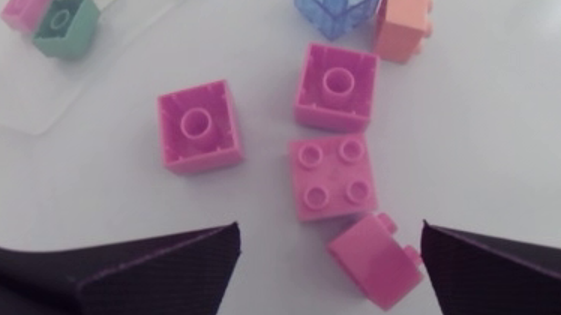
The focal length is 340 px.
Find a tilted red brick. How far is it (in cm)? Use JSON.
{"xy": [375, 260], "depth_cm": 11.2}
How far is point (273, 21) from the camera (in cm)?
17.1
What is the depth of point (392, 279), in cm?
11.0
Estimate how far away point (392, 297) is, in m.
0.11
